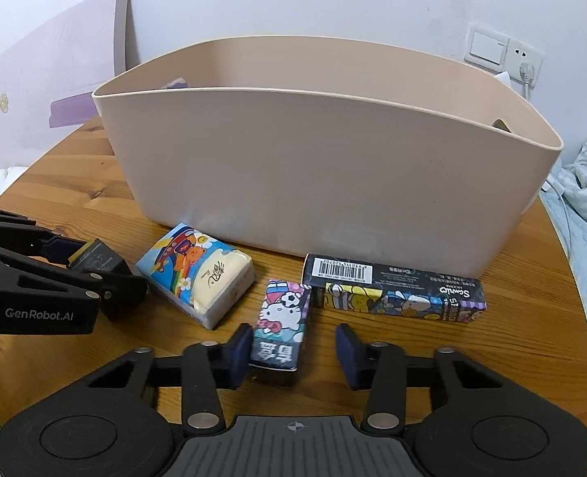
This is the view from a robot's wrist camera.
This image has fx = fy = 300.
What's farther from the viewpoint: the surface at x=370, y=43 or the colourful tissue pack at x=197, y=274?

It would be the surface at x=370, y=43.

The long dark carton at x=396, y=291 vs the surface at x=39, y=217: is the first one farther from the camera? Answer yes or no.

no

Tell me how far into the scene the cartoon-cat pack at x=282, y=325 sits, measured from the camera. Report lengths in millimetres.

I'd say 147 millimetres.

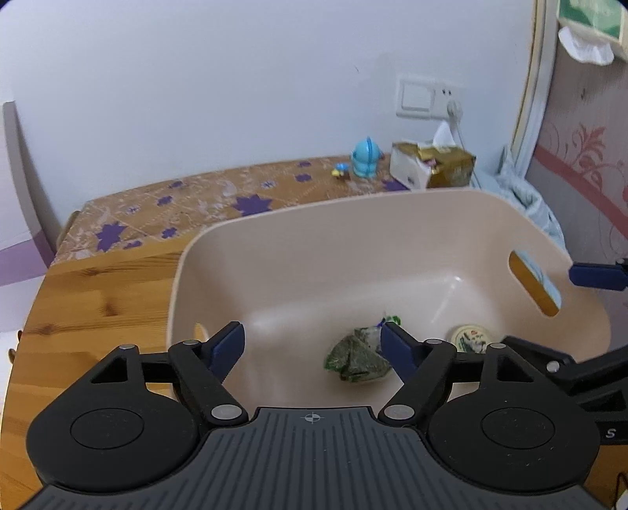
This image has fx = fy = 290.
What's farther from the viewpoint: the surface at x=157, y=312 or the beige tub at x=274, y=243?

It would be the surface at x=157, y=312.

The surface at x=191, y=31 vs the green wrapped packet at x=356, y=359: is the first one farther from the camera? Answer yes or no.

yes

Tell me how far into the scene the surface at x=280, y=341 sits, measured from the camera. Report lengths in millimetres.

I'd say 271 millimetres.

